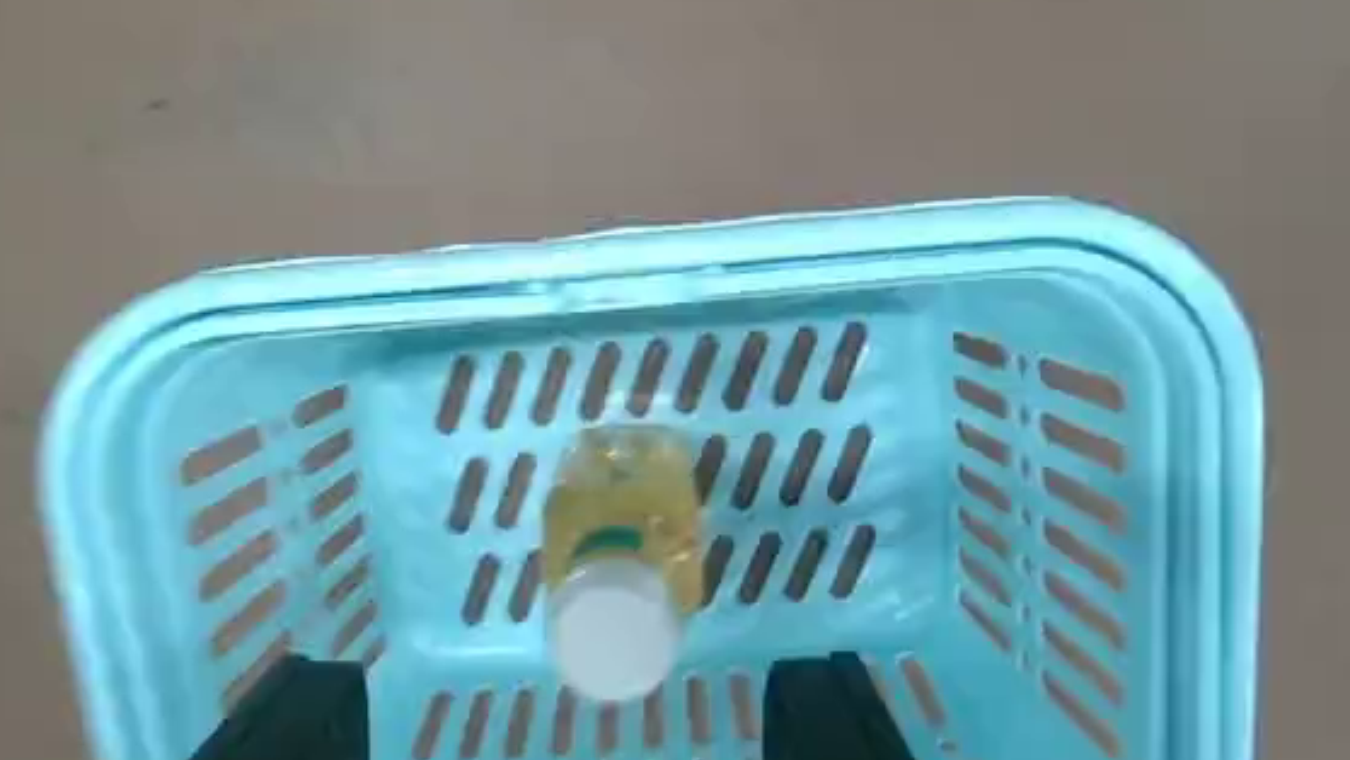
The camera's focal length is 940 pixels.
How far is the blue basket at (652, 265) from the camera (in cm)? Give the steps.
Physical span ≈ 32.4 cm
Edge pixels: (72, 648), (1262, 539)
Apparent span = √((1262 - 72)² + (648 - 539)²) = 1195 px
Depth = focal length · physical span / apparent span = 940 · 32.4 / 1195 = 25.5 cm
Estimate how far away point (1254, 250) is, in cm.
40.7
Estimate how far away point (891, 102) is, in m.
0.40
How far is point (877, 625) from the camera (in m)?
0.44
